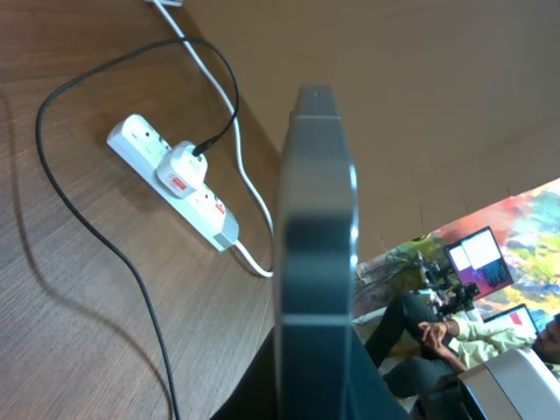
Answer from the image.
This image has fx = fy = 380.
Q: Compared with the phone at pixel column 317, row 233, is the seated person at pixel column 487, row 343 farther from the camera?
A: yep
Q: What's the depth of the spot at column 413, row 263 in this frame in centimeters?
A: 250.7 cm, roughly.
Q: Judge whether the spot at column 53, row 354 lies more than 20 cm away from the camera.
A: yep
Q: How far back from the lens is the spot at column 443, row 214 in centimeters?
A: It's 91.0 cm away.
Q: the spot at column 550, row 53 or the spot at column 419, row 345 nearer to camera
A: The nearer one is the spot at column 550, row 53.
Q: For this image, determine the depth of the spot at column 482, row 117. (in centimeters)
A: Somewhere near 78.8 cm.
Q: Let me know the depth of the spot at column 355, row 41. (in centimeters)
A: Close to 76.0 cm.
